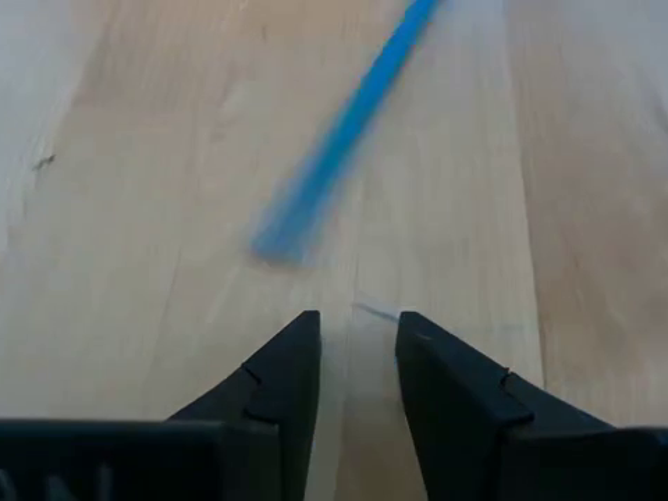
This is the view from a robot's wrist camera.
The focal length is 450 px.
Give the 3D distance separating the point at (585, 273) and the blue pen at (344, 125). 75 mm
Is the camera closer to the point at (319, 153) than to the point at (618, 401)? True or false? false
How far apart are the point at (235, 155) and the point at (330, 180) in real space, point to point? 28 mm
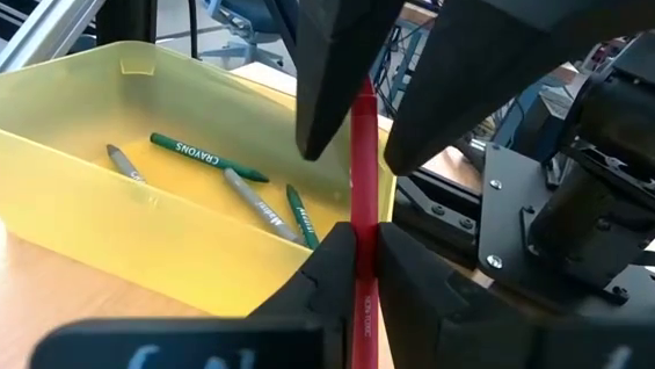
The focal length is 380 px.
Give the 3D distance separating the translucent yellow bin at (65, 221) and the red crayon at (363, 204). 140 mm
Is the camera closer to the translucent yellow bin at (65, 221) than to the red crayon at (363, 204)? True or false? false
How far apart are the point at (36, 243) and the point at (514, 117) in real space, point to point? 1548 mm
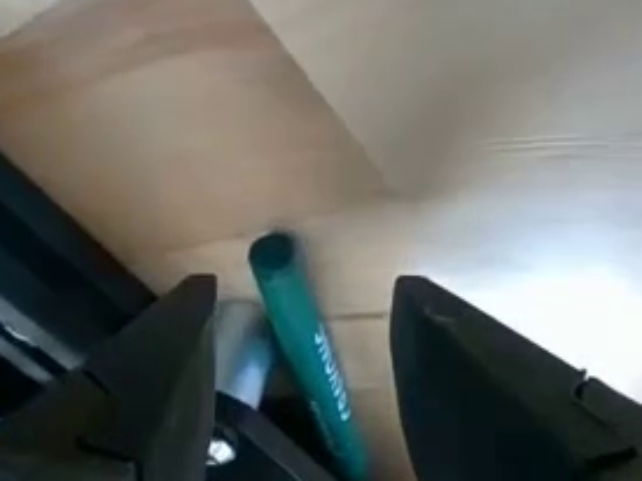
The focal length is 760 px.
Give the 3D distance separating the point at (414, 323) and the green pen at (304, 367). 41 mm
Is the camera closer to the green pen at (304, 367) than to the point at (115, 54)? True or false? false
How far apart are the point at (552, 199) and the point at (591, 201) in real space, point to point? 4 mm
